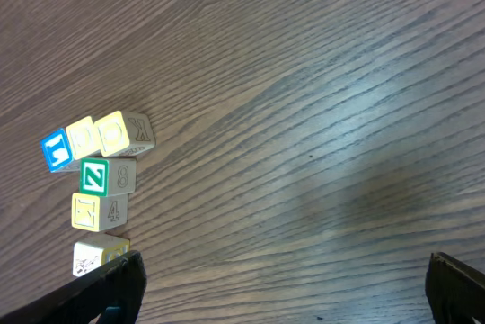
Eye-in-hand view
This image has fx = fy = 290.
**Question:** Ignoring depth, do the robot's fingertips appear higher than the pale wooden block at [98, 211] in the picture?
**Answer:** No.

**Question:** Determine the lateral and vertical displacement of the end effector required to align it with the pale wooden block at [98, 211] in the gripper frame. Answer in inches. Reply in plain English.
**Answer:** To center the pale wooden block at [98, 211] on the tool axis, the gripper moves 6.0 inches left and 2.6 inches down.

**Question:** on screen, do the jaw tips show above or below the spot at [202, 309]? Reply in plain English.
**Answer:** In the camera image, the jaw tips are above the spot at [202, 309].

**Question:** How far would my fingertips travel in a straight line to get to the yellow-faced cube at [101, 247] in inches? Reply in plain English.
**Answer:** Straight-line range from the fingertips to the yellow-faced cube at [101, 247]: 8.4 inches.

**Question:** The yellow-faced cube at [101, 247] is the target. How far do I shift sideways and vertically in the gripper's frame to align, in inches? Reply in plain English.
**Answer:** To line the gripper up with the yellow-faced cube at [101, 247] in its own frame, it should move 6.0 inches left and 3.7 inches down.

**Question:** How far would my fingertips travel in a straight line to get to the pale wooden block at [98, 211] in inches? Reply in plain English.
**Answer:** Straight-line range from the fingertips to the pale wooden block at [98, 211]: 8.2 inches.

